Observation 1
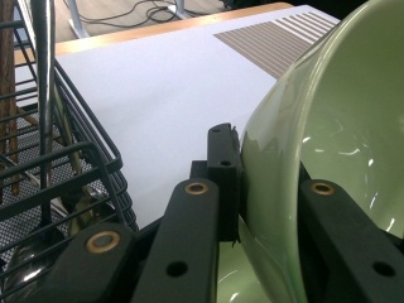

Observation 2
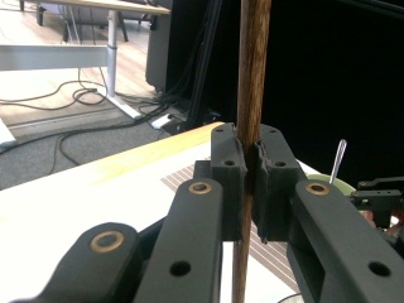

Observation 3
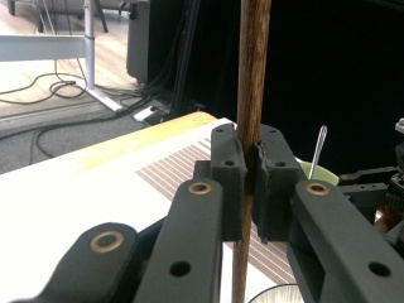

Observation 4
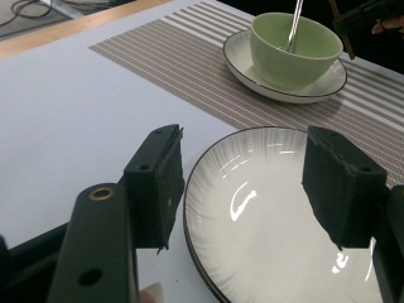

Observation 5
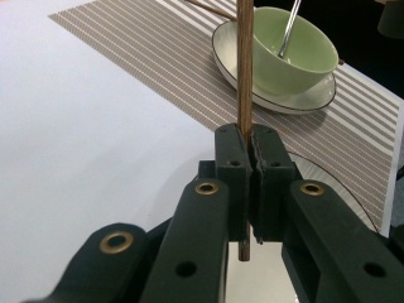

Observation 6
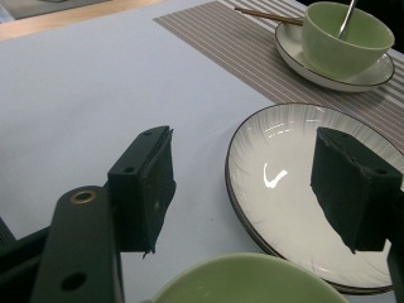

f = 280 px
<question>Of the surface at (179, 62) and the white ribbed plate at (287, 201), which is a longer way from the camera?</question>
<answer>the surface at (179, 62)</answer>
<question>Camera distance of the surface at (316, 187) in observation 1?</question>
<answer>3.0 inches</answer>
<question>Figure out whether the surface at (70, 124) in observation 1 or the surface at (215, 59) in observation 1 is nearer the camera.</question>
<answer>the surface at (70, 124) in observation 1</answer>
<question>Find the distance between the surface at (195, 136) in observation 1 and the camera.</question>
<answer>12.5 inches</answer>
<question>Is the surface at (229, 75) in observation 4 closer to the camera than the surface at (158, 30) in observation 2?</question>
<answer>yes</answer>
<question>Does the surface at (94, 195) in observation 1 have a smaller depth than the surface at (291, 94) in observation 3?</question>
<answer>yes</answer>
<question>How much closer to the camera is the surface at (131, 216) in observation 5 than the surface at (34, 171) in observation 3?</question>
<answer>8.6 inches</answer>
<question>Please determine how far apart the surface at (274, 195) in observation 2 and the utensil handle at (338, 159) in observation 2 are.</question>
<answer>16.8 inches</answer>
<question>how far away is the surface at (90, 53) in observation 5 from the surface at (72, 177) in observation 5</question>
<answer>6.2 inches</answer>
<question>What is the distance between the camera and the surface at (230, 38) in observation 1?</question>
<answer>19.4 inches</answer>
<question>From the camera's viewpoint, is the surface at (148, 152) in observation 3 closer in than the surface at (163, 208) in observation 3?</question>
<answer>no</answer>
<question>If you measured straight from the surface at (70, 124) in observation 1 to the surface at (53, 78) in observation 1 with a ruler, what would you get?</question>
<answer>1.2 inches</answer>
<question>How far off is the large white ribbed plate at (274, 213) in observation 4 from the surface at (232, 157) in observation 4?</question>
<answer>2.5 inches</answer>
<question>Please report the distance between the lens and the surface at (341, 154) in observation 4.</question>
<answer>3.2 inches</answer>
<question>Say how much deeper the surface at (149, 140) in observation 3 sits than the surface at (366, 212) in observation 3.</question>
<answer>12.6 inches</answer>
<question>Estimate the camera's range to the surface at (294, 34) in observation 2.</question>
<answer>51.8 inches</answer>
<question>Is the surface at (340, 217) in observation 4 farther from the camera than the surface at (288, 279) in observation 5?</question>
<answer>no</answer>
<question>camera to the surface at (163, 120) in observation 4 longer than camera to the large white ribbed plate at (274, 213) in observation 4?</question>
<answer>yes</answer>
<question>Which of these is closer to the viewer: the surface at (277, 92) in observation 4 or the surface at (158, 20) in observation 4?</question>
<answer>the surface at (277, 92) in observation 4</answer>
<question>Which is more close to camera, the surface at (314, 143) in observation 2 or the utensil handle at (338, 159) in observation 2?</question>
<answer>the utensil handle at (338, 159) in observation 2</answer>
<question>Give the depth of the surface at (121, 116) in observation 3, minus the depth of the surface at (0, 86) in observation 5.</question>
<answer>63.9 inches</answer>
